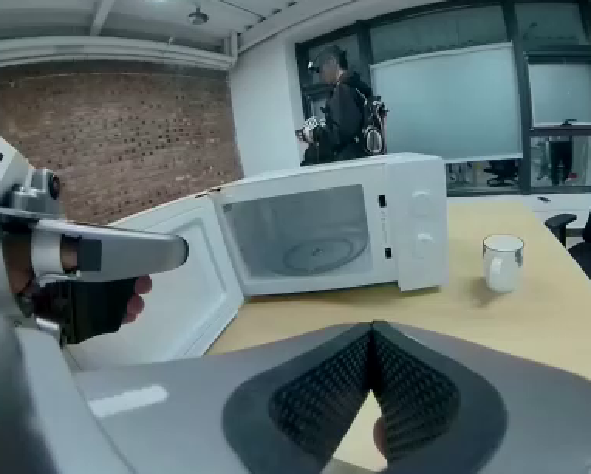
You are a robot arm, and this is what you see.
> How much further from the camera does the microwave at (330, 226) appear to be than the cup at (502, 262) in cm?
40.5
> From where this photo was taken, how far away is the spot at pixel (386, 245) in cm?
41.1
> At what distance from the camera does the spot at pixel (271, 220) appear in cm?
71.8
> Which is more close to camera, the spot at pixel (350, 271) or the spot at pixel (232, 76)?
spot at pixel (350, 271)
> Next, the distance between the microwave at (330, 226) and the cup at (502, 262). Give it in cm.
47.3
